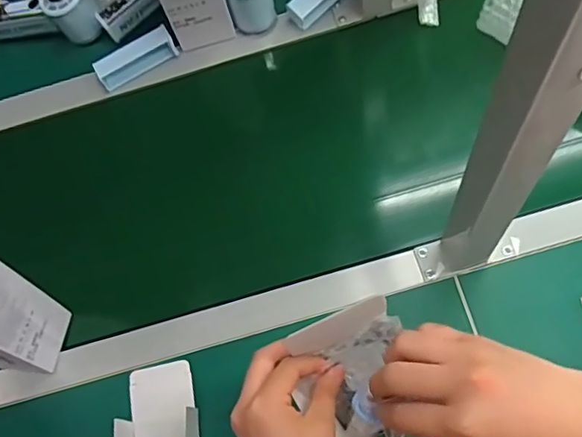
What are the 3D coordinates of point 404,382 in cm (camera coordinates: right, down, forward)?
(6.2, 9.0, 28.4)

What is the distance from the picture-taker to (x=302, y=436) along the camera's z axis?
0.320m

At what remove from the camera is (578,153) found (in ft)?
2.004

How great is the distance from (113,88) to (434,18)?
0.403m

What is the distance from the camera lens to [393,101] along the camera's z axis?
2.940 feet

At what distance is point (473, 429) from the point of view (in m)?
0.260

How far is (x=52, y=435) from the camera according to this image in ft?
1.816

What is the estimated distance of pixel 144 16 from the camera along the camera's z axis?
739mm

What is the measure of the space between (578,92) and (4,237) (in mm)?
907

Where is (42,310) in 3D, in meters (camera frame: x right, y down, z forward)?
(-0.256, 0.097, 0.558)

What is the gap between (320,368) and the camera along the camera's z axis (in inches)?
14.20

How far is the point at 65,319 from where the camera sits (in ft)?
1.953

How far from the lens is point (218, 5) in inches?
26.55

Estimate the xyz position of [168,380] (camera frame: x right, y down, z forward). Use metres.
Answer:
(-0.128, 0.172, 0.555)
